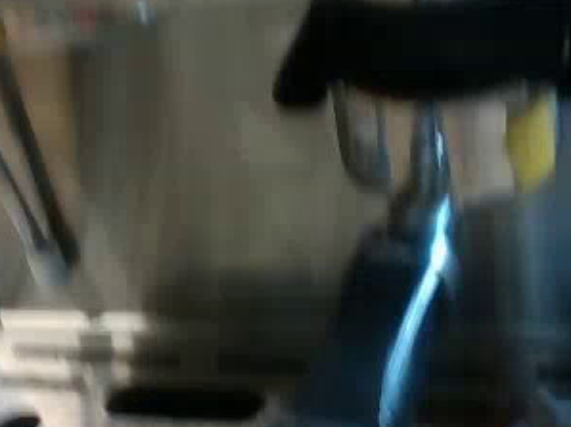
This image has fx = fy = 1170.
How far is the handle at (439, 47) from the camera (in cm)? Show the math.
Actual size: about 2.2 cm
Edges: (438, 1), (442, 99)
Size in the image = sqrt((442 - 438)^2 + (99 - 1)^2) = 98 px
Depth = focal length * actual size / size in the image = 1170 * 2.2 / 98 = 26.3 cm
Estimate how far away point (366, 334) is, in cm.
25.4
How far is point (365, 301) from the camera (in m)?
0.265
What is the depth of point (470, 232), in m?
0.386
